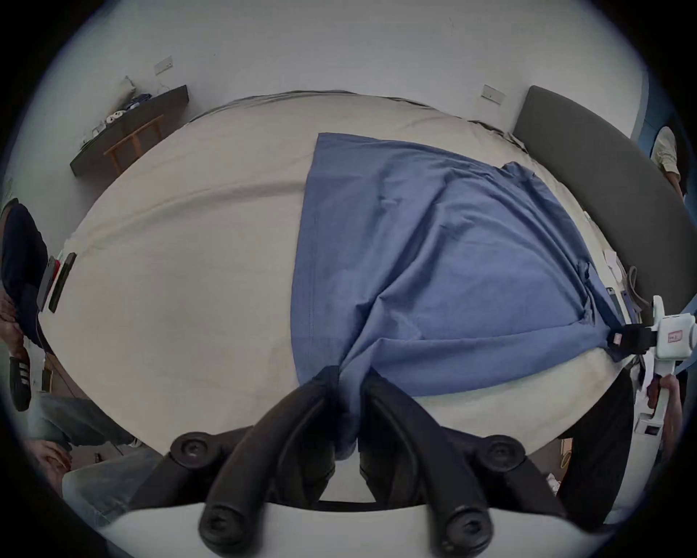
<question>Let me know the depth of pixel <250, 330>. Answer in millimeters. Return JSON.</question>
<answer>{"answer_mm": 153}</answer>
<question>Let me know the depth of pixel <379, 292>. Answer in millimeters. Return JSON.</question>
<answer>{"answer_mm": 174}</answer>
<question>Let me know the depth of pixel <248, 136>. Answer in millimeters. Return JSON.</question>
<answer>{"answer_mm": 396}</answer>
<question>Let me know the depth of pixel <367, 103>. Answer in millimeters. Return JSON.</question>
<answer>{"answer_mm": 707}</answer>
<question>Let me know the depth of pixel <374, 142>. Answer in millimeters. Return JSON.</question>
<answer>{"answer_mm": 378}</answer>
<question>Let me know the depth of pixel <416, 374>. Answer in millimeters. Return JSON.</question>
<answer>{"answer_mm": 134}</answer>
